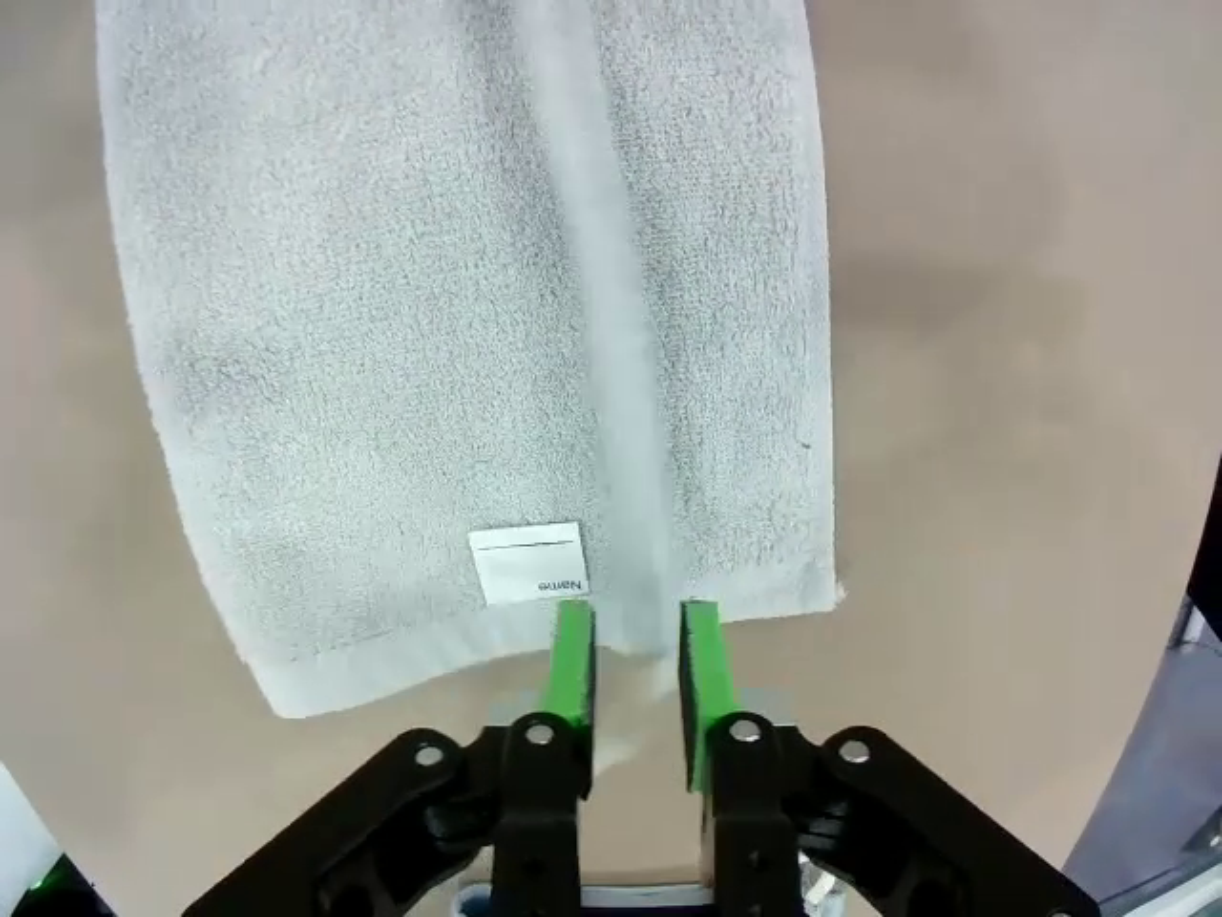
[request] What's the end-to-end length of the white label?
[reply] ~32 millimetres
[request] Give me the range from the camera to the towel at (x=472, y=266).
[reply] ~170 millimetres
